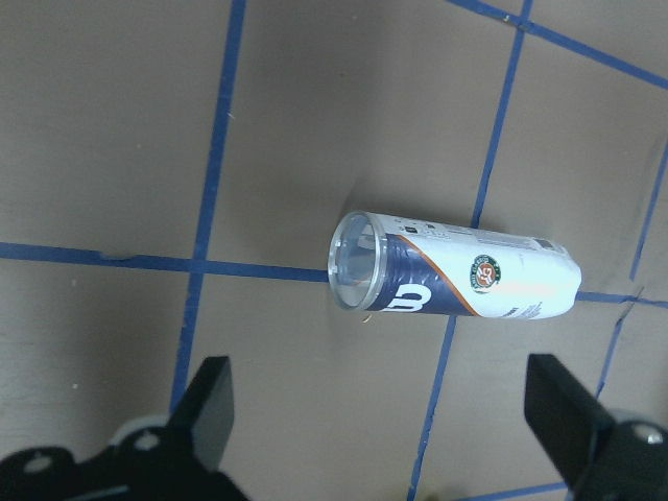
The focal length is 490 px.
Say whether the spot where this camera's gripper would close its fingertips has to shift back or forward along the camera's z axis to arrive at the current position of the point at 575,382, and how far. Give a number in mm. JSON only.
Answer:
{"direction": "back", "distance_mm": 35}

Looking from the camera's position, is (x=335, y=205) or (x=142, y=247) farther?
(x=335, y=205)

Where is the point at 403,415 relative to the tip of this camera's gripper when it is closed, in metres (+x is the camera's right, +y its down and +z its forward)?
(0.046, 0.119, 0.303)

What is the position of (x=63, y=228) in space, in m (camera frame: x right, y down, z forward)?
(-0.179, -0.013, 0.312)

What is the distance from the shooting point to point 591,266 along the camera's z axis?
0.528 m

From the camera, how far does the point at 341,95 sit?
0.371 meters

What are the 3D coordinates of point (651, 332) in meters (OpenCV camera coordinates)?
(0.382, 0.103, 0.600)

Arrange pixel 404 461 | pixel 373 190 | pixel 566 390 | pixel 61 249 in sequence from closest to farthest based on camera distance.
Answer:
pixel 566 390 → pixel 61 249 → pixel 373 190 → pixel 404 461

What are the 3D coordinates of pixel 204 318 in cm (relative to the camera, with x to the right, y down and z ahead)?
(-10.3, 5.2, 36.2)

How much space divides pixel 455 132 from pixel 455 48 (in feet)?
0.221

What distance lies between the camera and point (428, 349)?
1.502 feet

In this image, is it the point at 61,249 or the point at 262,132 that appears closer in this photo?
the point at 61,249

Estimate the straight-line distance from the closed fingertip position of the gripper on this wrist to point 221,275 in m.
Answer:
0.226

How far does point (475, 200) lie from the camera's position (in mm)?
444

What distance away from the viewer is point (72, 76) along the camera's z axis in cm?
29.7

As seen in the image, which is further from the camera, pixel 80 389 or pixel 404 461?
pixel 404 461

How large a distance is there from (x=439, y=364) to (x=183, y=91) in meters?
0.327

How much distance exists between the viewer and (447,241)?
36.1 centimetres

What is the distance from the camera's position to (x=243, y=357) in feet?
1.252

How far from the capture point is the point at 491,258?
374mm

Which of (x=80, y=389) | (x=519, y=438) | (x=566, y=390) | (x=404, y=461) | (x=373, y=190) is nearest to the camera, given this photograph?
(x=566, y=390)

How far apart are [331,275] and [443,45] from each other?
20.8cm

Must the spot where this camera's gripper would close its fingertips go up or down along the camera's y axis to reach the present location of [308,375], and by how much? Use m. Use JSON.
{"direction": "down", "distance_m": 0.067}

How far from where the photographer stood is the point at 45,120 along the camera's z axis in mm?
296

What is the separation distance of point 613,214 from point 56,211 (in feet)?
1.706

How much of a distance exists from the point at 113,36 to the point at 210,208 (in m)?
0.123

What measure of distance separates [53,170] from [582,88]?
45.6 centimetres
